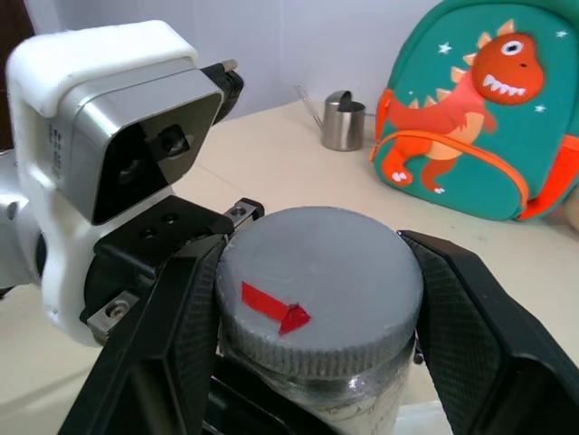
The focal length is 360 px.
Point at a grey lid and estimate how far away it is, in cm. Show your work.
Pixel: (328, 260)
Endpoints: (218, 293), (422, 293)
Apparent size = 422 - 218 = 204 px
True size ≈ 4.6 cm
Depth = focal length × true size / apparent size = 360 × 4.6 / 204 = 8.1 cm
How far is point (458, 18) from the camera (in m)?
0.448
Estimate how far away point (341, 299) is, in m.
0.077
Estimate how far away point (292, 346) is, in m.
0.071
